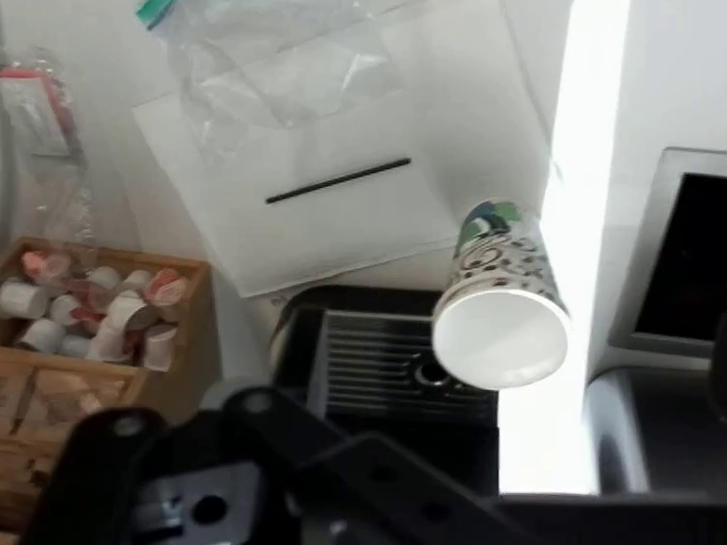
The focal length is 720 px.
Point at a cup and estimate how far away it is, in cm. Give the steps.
Pixel: (498, 318)
Endpoints: (443, 294), (558, 294)
Size in pixels = 558 − 443 = 115 px
Physical size ≈ 6.9 cm
Distance = focal length × physical size ÷ size in pixels = 720 × 6.9 ÷ 115 = 43.2 cm
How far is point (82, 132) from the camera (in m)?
0.552
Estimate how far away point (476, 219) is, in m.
0.515
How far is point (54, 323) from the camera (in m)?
0.609
